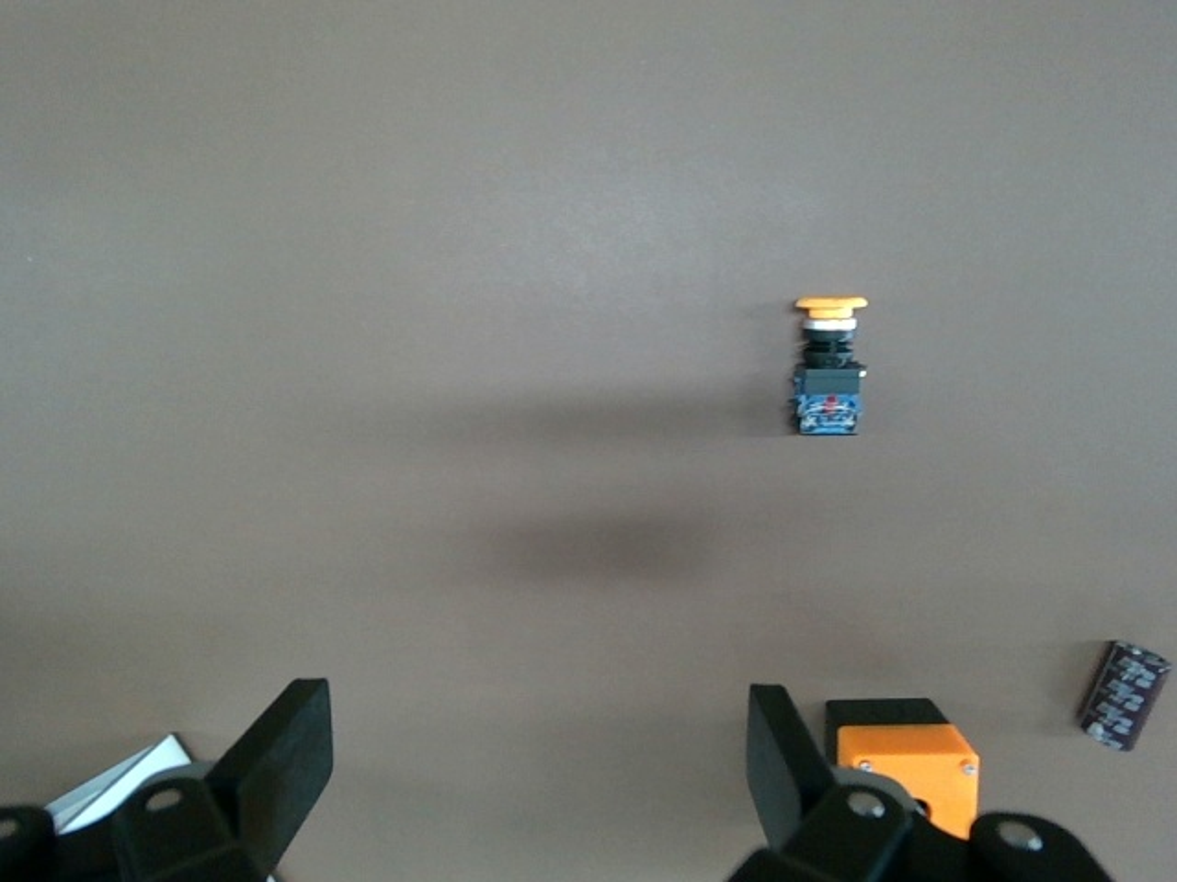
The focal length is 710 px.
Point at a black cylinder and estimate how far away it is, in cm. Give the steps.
Location: (1124, 693)
Endpoints: (1099, 740), (1143, 647)
Span in pixels = √((1143 − 1099)² + (740 − 647)²) = 103 px
Actual span ≈ 6.5 cm
Distance = focal length × actual span / span in pixels = 710 × 6.5 / 103 = 44.8 cm
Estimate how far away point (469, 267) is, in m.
0.436
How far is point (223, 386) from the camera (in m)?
0.458
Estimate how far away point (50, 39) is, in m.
0.424
